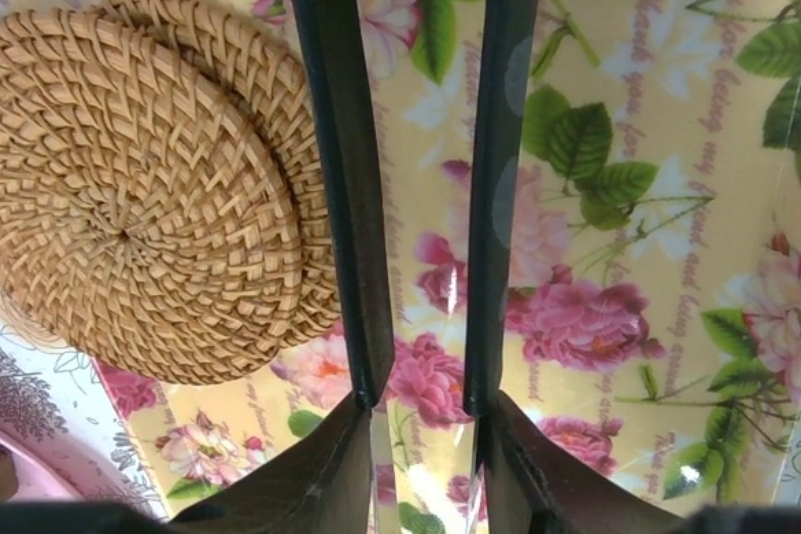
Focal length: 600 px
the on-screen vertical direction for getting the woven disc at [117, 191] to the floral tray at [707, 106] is up
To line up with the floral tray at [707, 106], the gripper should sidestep right.
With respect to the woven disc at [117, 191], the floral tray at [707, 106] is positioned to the right in the frame.
